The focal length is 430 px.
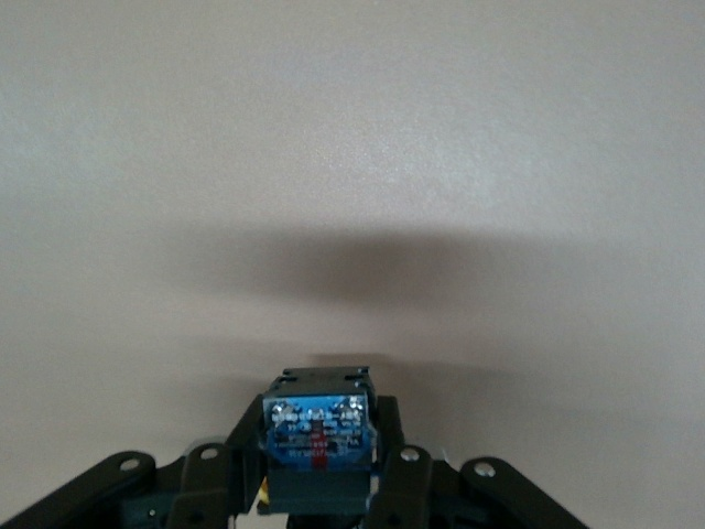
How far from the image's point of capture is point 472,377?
18.4 cm

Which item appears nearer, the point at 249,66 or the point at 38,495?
the point at 249,66

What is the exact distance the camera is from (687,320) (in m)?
0.170

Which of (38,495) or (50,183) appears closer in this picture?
(50,183)

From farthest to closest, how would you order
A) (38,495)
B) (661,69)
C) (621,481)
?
(38,495) > (621,481) > (661,69)

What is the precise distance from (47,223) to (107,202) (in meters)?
0.033

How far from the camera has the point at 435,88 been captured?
0.172m

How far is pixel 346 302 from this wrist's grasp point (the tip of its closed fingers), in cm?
5.0

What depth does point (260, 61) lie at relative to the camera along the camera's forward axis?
17.9 centimetres

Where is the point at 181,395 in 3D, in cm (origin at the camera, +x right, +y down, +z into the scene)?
(-8.3, 6.2, 20.3)

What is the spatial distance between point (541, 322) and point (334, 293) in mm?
88

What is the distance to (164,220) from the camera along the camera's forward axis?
19.4 cm

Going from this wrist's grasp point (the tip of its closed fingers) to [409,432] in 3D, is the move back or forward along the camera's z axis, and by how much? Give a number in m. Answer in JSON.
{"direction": "forward", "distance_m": 0.027}

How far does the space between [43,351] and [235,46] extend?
0.174m

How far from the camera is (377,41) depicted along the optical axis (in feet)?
0.566

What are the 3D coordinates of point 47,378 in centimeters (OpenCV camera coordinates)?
(-15.4, 5.6, 21.2)

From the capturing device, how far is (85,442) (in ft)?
0.701

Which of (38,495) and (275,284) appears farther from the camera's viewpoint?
(38,495)

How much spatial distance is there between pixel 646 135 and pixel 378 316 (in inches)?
5.04

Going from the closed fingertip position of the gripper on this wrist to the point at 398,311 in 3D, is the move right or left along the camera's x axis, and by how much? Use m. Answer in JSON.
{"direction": "right", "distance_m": 0.029}

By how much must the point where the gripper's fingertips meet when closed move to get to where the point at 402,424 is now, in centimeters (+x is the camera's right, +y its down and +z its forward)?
(3.2, 1.1, 2.7)

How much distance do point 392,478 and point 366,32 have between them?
0.163m

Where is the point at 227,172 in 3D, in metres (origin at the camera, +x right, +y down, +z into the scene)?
(-0.056, -0.041, 0.187)

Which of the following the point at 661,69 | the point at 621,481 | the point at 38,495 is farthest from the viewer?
the point at 38,495

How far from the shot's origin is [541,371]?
0.180 m

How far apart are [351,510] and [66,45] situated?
224 mm

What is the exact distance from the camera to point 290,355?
0.635 feet
